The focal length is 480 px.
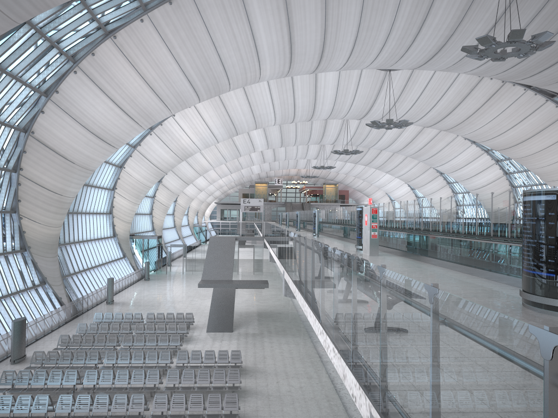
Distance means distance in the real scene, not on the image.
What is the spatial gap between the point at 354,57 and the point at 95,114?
639 inches

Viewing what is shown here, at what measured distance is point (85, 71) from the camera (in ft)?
81.1

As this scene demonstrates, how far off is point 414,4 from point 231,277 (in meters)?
17.9

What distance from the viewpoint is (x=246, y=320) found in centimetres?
2953

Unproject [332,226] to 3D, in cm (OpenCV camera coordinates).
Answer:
(367, 121, 3306)

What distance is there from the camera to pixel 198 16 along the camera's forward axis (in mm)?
24471

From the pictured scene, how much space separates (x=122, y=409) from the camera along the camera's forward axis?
14542mm

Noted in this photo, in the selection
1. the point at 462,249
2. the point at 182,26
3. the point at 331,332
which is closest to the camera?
the point at 331,332

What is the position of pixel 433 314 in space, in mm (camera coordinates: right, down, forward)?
(792, 541, 2479)

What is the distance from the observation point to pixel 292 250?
1069cm

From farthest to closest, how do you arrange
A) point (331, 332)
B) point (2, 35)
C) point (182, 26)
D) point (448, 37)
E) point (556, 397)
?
1. point (448, 37)
2. point (182, 26)
3. point (2, 35)
4. point (331, 332)
5. point (556, 397)

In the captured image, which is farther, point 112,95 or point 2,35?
point 112,95

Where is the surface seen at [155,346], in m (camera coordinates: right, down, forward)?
(-5.98, 6.67, 23.32)

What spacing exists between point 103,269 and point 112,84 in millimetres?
19470

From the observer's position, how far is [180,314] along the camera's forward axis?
27.1 meters

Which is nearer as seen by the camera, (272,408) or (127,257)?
(272,408)

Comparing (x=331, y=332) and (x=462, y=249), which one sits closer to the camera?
(x=331, y=332)

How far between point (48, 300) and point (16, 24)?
1786 centimetres

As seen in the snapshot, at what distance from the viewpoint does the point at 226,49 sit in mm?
26952

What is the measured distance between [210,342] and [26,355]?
8.25m

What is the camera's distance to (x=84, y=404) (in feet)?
49.0

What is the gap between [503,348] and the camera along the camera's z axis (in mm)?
1796

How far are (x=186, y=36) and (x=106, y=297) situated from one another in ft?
69.0
